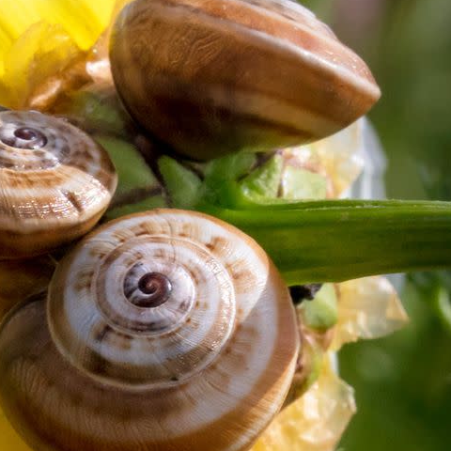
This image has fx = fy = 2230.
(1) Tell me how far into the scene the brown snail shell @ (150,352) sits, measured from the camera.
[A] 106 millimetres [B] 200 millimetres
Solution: A
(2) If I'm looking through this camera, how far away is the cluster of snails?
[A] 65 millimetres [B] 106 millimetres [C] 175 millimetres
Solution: B
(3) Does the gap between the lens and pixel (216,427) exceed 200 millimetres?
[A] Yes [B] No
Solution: B
